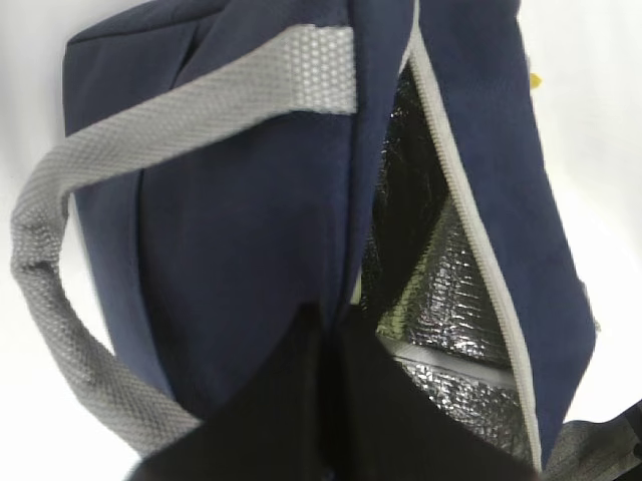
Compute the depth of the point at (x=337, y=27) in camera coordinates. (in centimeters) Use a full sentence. The camera is separated from the point at (x=337, y=27) by 10.8 cm.
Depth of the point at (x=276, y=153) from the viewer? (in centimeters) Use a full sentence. The point at (x=276, y=153) appears at a camera distance of 12.3 cm.
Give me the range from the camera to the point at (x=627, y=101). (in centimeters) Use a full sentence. The estimated depth of the point at (x=627, y=101) from the camera is 44.7 cm.
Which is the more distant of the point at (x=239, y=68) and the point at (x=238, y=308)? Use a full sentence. Seen from the camera, of the point at (x=239, y=68) and the point at (x=238, y=308) the further one is the point at (x=238, y=308).
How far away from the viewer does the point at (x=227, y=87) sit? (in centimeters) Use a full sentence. The estimated depth of the point at (x=227, y=87) from the camera is 11.7 cm.
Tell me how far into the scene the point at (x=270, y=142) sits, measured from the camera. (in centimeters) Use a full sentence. The distance from the camera to the point at (x=270, y=142) is 12.3 cm.
